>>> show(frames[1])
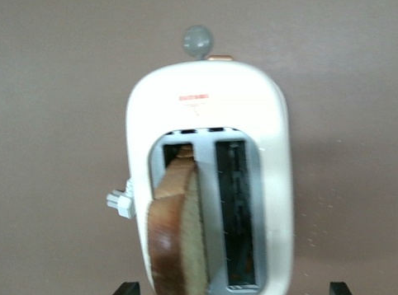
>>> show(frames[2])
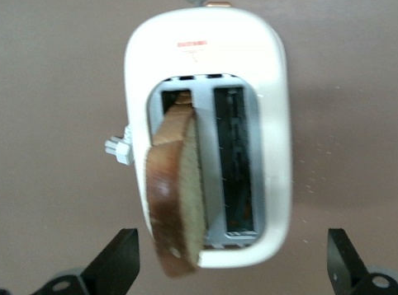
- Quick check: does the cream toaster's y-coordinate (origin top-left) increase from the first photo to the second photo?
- no
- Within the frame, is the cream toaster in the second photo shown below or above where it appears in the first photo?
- above
